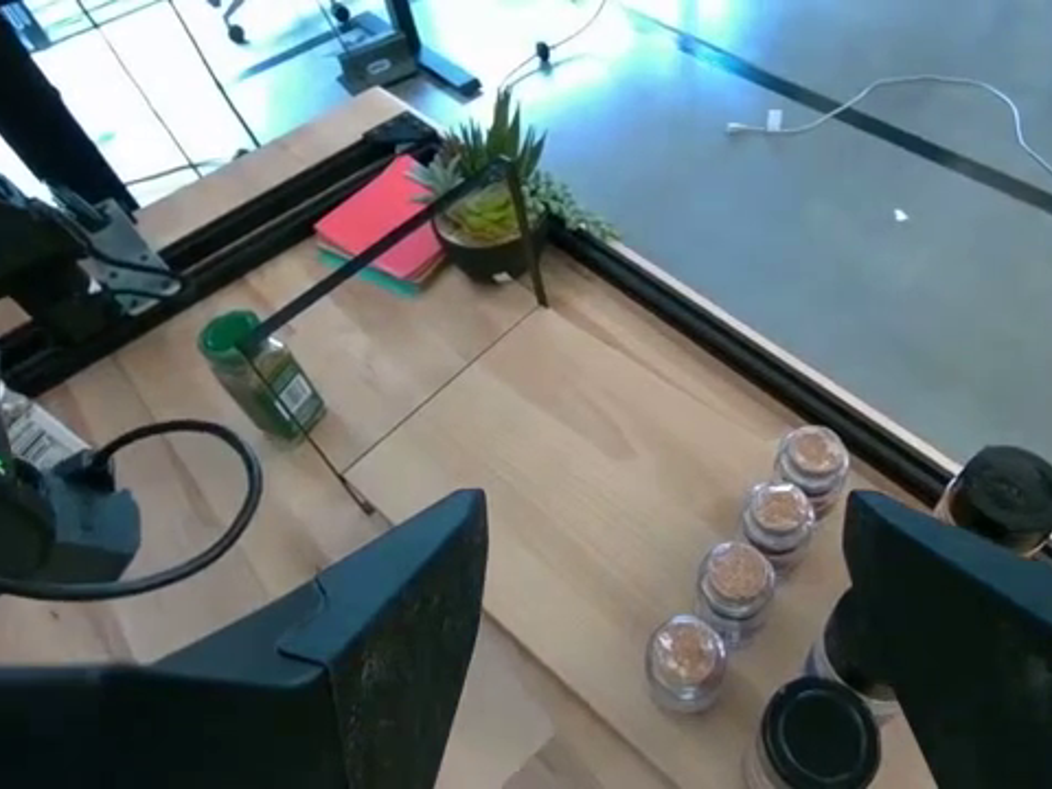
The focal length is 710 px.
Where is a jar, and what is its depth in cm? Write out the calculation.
Position in the image: (266, 382)
Edges: (214, 318), (306, 429)
Size in the image = sqrt((306 - 214)^2 + (429 - 318)^2) = 144 px
True size: about 10.6 cm
Depth = focal length * true size / size in the image = 710 * 10.6 / 144 = 52.3 cm
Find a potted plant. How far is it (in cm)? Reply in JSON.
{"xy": [474, 229], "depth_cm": 58.6}
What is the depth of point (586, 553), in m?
0.432
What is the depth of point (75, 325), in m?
0.604
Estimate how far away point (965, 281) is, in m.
1.660
